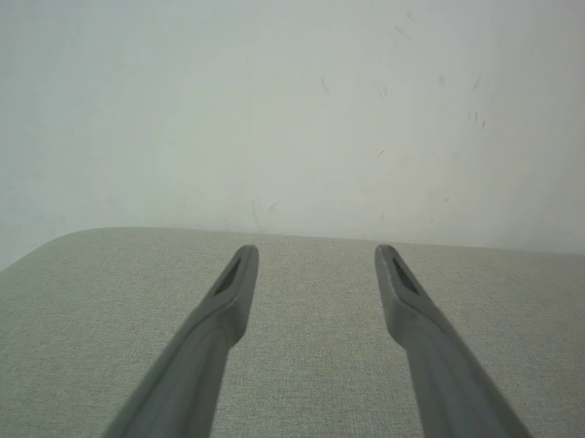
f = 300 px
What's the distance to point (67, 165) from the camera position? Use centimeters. 61.2cm
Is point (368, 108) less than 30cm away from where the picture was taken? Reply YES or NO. NO
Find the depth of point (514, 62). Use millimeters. 463mm
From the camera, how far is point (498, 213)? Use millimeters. 591mm
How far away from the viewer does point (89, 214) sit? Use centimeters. 65.9cm
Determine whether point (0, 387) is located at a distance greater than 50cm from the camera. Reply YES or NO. NO
